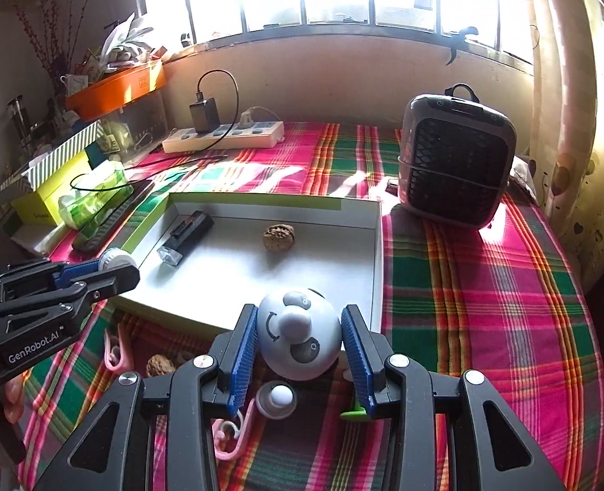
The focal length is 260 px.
> Where along the depth axis is the green-and-white spool at pixel (x=354, y=412), counting from the camera? Round it.
0.12 meters.
> Which one is more in the foreground, the grey space heater at pixel (x=456, y=160) or the spot at (x=404, y=101)?
The grey space heater at pixel (x=456, y=160).
> What's the depth of the plaid tablecloth at pixel (x=489, y=300) in this frame? Round it.
0.18 meters.
> Please report the distance between the lens and the spot at (x=105, y=78). Round it.
0.34 meters.
> I need to know if the spot at (x=379, y=296) is closer than 0.1 meters to the camera. True or false?
False.
